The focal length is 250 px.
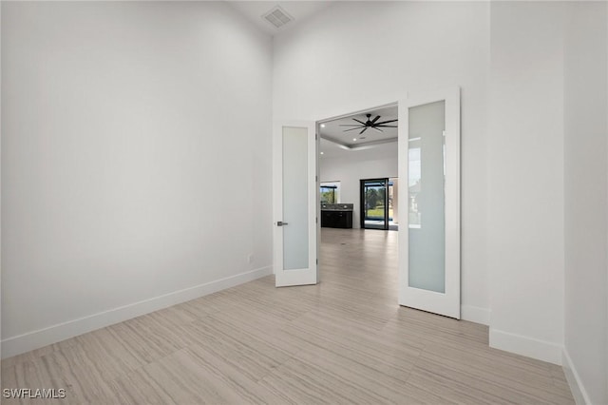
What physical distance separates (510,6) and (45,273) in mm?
4509

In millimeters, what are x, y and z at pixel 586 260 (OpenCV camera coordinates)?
(1624, 330, 1429)

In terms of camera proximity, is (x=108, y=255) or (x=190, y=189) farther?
(x=190, y=189)

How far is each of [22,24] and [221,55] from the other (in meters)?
2.02

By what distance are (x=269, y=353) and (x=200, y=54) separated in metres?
3.65

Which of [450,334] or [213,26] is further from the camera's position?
[213,26]

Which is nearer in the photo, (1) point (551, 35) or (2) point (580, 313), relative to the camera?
(2) point (580, 313)

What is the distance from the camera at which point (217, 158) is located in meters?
3.50

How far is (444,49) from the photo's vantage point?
8.98 ft

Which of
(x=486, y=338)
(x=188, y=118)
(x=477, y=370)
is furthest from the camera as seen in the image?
(x=188, y=118)

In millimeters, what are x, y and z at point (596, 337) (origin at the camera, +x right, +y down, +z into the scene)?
(1521, 700, 1295)

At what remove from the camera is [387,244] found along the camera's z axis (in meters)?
7.14

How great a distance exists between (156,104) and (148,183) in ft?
3.05

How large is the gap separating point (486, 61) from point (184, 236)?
388cm

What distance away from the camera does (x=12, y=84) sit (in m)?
2.01

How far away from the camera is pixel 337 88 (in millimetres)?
3641

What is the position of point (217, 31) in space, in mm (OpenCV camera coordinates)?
(-1240, -2432, 3547)

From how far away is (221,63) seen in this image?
3.60m

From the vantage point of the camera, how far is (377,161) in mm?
10750

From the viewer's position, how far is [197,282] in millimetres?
3275

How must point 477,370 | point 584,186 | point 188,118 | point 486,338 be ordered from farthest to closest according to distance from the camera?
point 188,118
point 486,338
point 477,370
point 584,186

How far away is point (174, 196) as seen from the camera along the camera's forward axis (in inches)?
120

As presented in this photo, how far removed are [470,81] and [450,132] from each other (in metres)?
0.55
